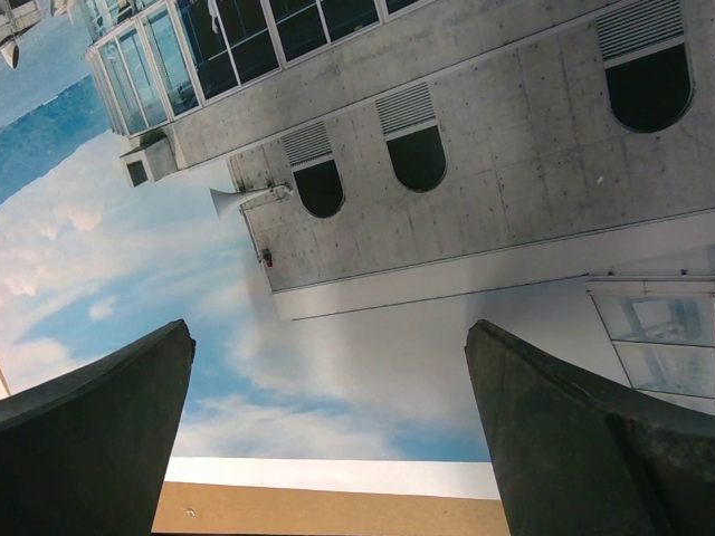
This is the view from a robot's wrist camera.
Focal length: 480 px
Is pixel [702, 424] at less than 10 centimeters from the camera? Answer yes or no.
yes
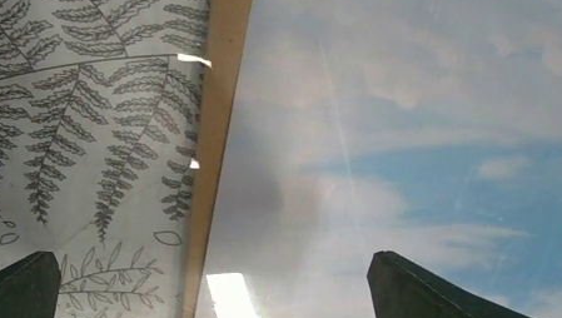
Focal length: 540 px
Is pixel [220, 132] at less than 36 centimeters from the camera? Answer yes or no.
yes
